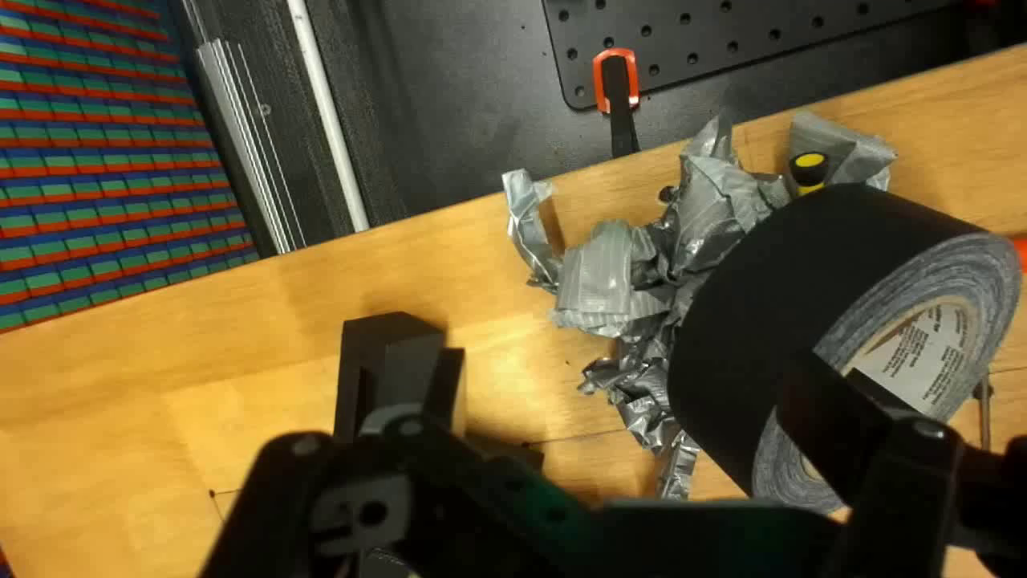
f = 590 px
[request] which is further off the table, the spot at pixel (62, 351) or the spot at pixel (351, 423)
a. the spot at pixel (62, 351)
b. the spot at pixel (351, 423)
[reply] b
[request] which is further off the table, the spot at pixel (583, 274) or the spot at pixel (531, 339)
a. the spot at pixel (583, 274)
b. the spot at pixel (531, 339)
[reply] a
